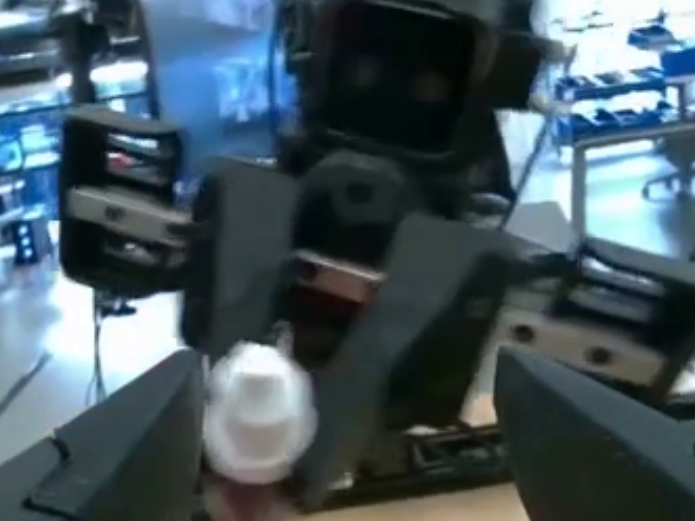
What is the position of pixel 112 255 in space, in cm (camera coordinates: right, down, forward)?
(-7.6, -0.2, 21.4)

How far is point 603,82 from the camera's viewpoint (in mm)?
4776

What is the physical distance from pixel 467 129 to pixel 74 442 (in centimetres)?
14.9

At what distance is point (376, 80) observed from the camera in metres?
0.190

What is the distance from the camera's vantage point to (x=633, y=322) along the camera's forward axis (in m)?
0.190

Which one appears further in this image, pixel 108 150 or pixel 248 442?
pixel 108 150

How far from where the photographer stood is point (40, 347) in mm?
3831

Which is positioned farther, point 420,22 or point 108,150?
point 108,150

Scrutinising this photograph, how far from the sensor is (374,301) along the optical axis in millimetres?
160

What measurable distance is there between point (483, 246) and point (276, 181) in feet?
0.180

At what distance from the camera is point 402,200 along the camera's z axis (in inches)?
7.55

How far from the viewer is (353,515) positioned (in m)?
0.570

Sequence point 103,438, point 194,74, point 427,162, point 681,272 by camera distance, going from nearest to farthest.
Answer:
point 103,438 → point 681,272 → point 427,162 → point 194,74

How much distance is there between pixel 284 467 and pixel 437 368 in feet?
0.204

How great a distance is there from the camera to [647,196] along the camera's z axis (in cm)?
402.2

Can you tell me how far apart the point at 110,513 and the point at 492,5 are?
0.516 feet

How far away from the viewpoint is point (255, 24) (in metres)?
1.218

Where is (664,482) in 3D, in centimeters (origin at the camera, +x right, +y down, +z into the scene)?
(3.0, 2.1, 6.9)

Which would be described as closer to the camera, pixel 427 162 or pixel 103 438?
pixel 103 438

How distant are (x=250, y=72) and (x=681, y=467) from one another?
1.170 m

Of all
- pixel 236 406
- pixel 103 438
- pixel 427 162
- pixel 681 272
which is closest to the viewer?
pixel 103 438

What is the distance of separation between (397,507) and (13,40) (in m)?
5.491

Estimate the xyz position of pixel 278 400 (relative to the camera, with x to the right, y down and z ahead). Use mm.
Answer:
(-13, 25, 121)
